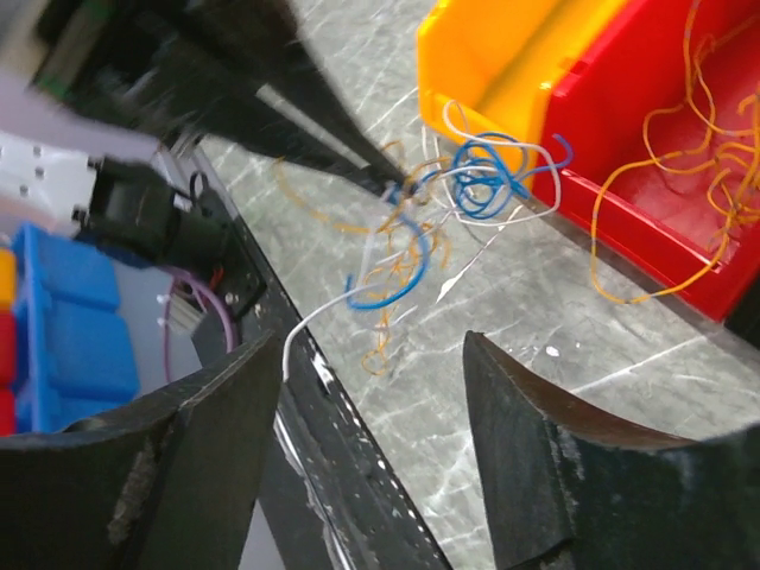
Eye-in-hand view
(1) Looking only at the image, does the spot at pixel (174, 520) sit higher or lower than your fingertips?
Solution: lower
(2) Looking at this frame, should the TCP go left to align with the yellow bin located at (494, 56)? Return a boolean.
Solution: false
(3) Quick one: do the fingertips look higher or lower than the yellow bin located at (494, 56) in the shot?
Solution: lower
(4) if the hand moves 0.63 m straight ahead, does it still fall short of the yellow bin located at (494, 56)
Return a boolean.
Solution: false
